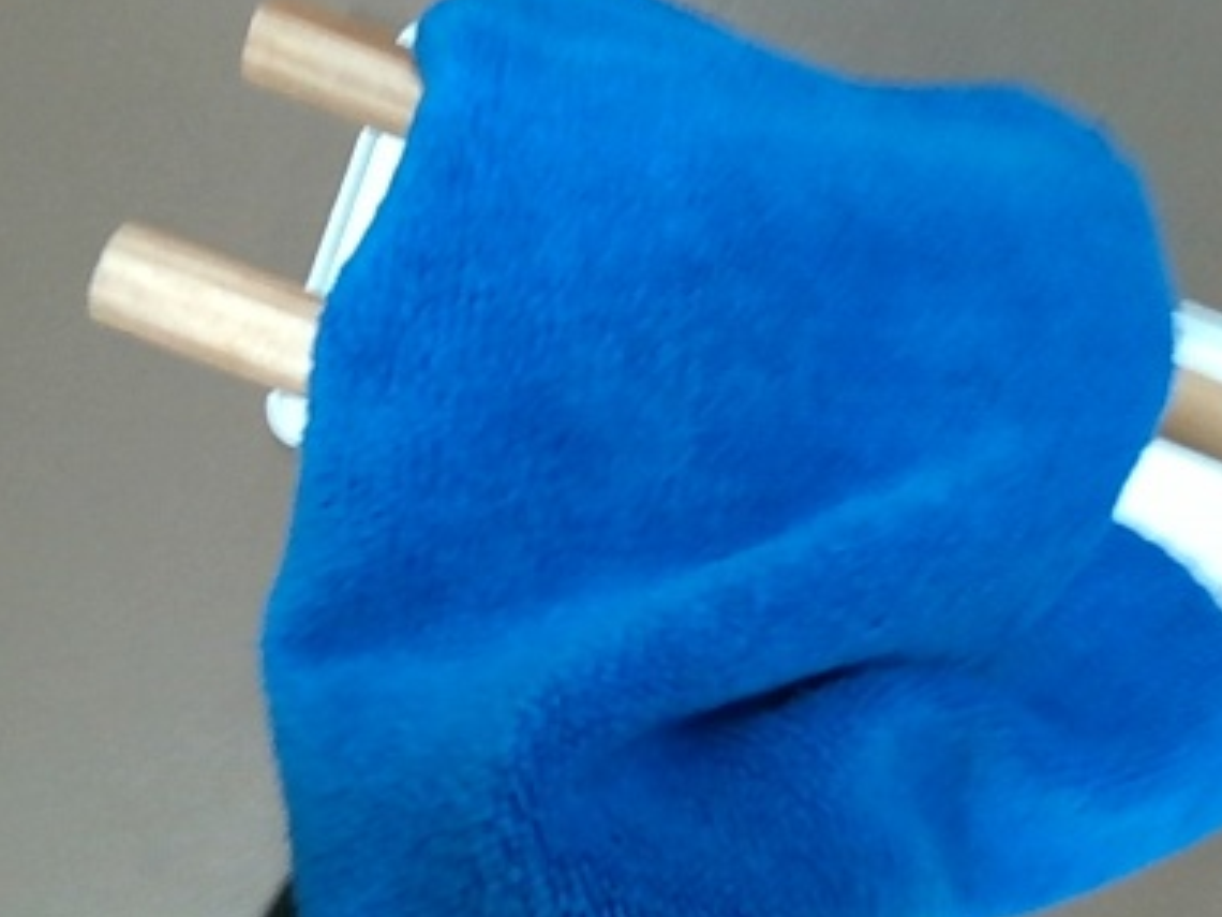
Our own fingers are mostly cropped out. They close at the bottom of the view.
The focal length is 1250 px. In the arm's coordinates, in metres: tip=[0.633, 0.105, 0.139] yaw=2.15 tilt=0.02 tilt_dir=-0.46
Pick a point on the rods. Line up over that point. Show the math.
Rods: at (197, 304)
Going straight down, the gripper lands at: (542, 906)
Error right in the image ≈ -0.043 m
Error up in the image ≈ 0.079 m
Image right, in the arm's axes = (cos(yaw), sin(yaw)) = (cos(2.15), sin(2.15)) = (-0.547, 0.837)
Image up, in the arm's axes = (-sin(yaw), cos(yaw)) = (-0.837, -0.547)
Move = error right × image right + error up × image up = -0.043 × (-0.547, 0.837) + 0.079 × (-0.837, -0.547) = (-0.043, -0.079) m
New position = tip + move = (0.633, 0.105) + (-0.043, -0.079) = (0.590, 0.026) m
Length of the move = √((-0.043)² + (-0.079)²) = 0.090 m
Lined up before the move (within 0.02 m)? 0.090 ≥ 0.02, so no
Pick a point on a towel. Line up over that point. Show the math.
Towel: at (705, 583)
Going straight down, the gripper lands at: (542, 906)
Error right in the image ≈ 0.021 m
Error up in the image ≈ 0.048 m
Image right, in the arm's axes = (cos(yaw), sin(yaw)) = (cos(2.15), sin(2.15)) = (-0.547, 0.837)
Image up, in the arm's axes = (-sin(yaw), cos(yaw)) = (-0.837, -0.547)
Move = error right × image right + error up × image up = 0.021 × (-0.547, 0.837) + 0.048 × (-0.837, -0.547) = (-0.052, -0.009) m
New position = tip + move = (0.633, 0.105) + (-0.052, -0.009) = (0.581, 0.096) m
Length of the move = √((-0.052)² + (-0.009)²) = 0.053 m
Lined up before the move (within 0.02 m)? 0.053 ≥ 0.02, so no
